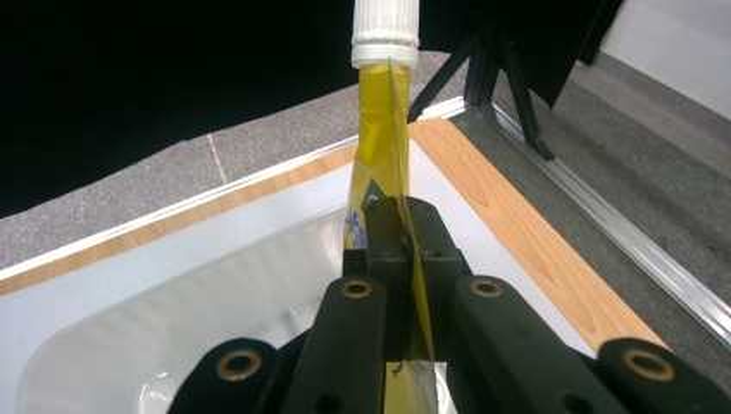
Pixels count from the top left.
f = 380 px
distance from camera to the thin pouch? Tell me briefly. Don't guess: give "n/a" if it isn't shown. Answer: 12.4cm.
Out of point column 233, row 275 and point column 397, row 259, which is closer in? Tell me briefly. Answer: Point column 397, row 259.
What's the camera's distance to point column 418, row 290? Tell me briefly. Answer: 7.9cm.
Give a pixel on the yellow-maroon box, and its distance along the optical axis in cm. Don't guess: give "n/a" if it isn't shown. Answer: n/a
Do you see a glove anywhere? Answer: no
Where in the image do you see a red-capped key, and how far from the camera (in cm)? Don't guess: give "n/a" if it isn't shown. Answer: n/a
